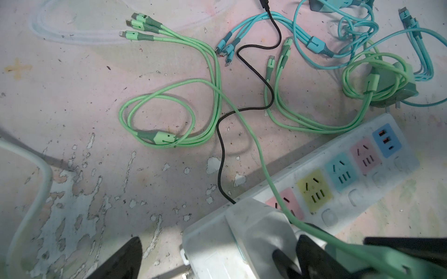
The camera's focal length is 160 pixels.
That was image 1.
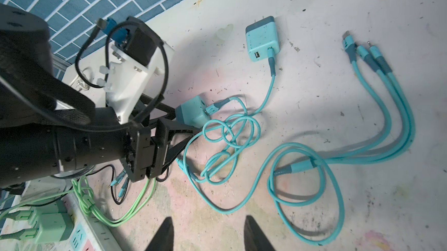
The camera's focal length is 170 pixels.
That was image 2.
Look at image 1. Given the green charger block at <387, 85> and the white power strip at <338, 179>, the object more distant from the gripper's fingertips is the green charger block.
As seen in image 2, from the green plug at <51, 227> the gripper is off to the right.
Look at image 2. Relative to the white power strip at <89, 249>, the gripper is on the right.
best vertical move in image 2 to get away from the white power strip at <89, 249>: up
